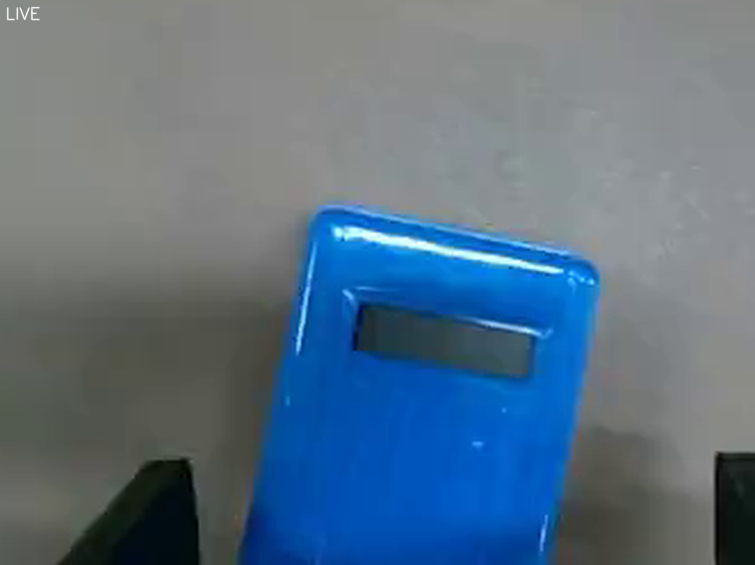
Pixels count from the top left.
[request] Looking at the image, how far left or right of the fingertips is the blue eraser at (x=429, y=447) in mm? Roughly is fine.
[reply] Left 5 mm.
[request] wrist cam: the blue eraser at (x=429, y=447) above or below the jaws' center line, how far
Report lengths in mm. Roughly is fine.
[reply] Up 6 mm.
